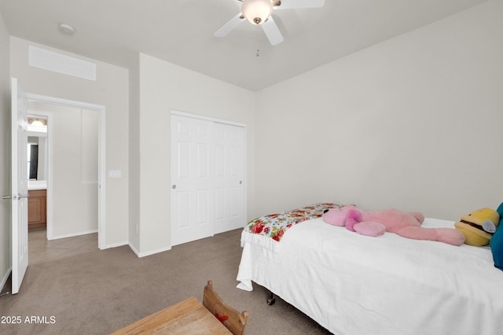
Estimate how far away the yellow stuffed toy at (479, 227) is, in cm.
133.2
